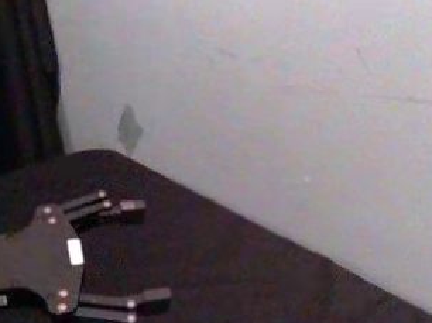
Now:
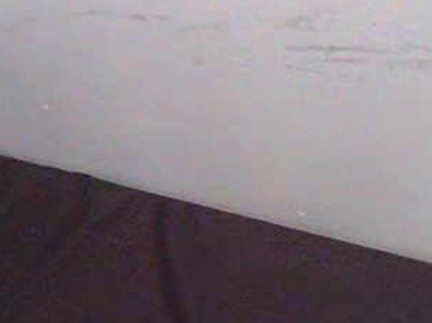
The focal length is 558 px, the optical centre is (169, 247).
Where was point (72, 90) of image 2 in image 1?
[347, 170]
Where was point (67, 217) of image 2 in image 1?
[306, 301]
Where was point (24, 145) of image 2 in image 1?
[263, 209]
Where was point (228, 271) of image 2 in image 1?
out of view
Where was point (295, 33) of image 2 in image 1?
out of view
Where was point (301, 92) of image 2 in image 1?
out of view
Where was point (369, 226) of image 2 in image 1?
out of view
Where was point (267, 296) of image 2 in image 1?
out of view
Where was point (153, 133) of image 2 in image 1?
out of view
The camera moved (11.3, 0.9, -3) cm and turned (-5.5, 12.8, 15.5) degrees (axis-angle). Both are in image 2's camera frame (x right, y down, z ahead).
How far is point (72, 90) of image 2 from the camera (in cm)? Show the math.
In image 1: (347, 170)
Lens distortion: small
Without the rotation = (347, 170) rotated by (5.5, -12.8, -15.5) degrees = (187, 91)
Shift in x = 187 - 72 = 115 px
Pixels from centre = 187 - 169 = 18 px
Depth = (focal length * move right - pixels from centre * move ahead) / shift = (558 * 11.3 - 18 * (-3)) / 115 = (6305.4 - (-54)) / 115 = 6359.4 / 115 = 55.3 cm
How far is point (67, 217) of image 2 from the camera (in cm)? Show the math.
In image 1: (306, 301)
Lens distortion: small
Without the rotation = (306, 301) rotated by (5.5, -12.8, -15.5) degrees = (182, 226)
Shift in x = 182 - 67 = 115 px
Pixels from centre = 182 - 169 = 13 px
Depth = (focal length * move right - pixels from centre * move ahead) / shift = (558 * 11.3 - 13 * (-3)) / 115 = (6305.4 - (-39)) / 115 = 6344.4 / 115 = 55.2 cm
